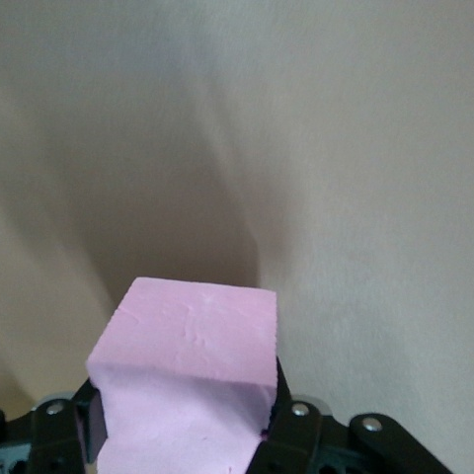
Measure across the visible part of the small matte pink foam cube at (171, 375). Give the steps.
Physical size: about 5.8 cm
Edge pixels: (90, 375), (276, 375)
Apparent size = 276 - 90 = 186 px
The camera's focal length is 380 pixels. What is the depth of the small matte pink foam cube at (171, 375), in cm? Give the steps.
Depth = focal length * physical size / apparent size = 380 * 5.8 / 186 = 11.8 cm
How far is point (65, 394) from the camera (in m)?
0.219
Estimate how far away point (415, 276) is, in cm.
18.3
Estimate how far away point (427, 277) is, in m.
0.183
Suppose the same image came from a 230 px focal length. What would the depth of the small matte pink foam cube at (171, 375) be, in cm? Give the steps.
Depth = focal length * physical size / apparent size = 230 * 5.8 / 186 = 7.2 cm
